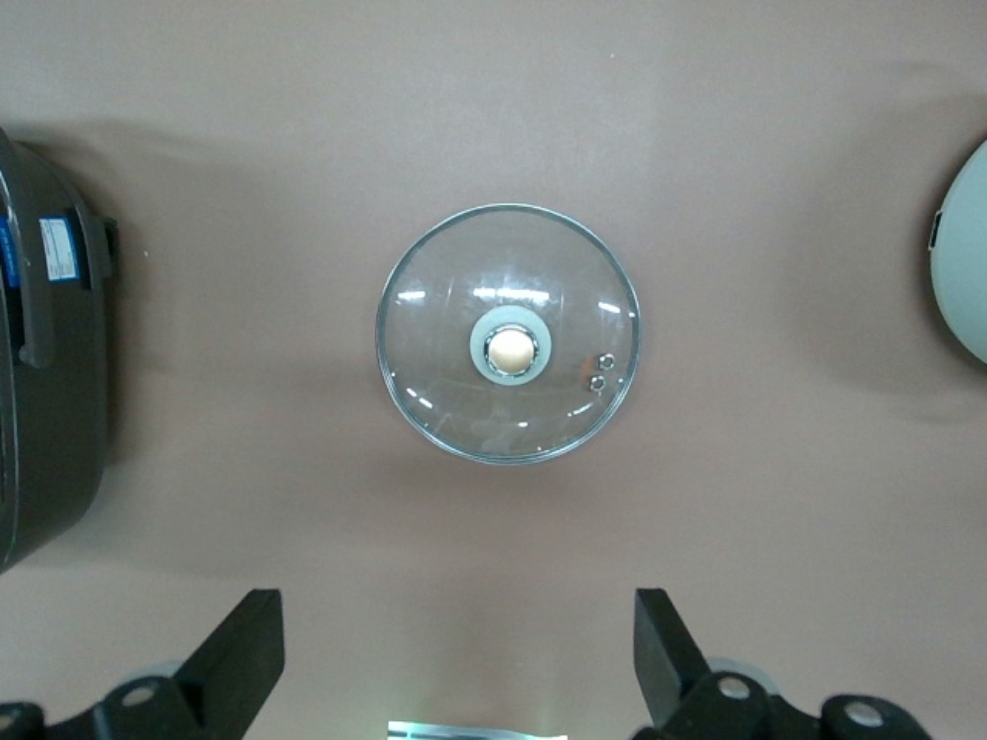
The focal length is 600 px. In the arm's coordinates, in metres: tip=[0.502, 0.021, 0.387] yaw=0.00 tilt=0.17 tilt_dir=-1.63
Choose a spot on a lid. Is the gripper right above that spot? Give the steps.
Lid: at (509, 332)
Going straight down, the gripper lands at: (489, 348)
Error right in the image ~ 0.017 m
Error up in the image ~ 0.013 m
Image right, in the arm's axes = (cos(yaw), sin(yaw)) = (cos(0.00), sin(0.00)) = (1.000, 0.000)
Image up, in the arm's axes = (-sin(yaw), cos(yaw)) = (0.000, 1.000)
Move = error right * image right + error up * image up = 0.017 * (1.000, 0.000) + 0.013 * (0.000, 1.000) = (0.017, 0.013) m
New position = tip + move = (0.502, 0.021) + (0.017, 0.013) = (0.519, 0.034) m
Distance to move = sqrt(0.017**2 + 0.013**2) = 0.021 m
Lined up (within 0.02 m)? 0.021 >= 0.02, so no
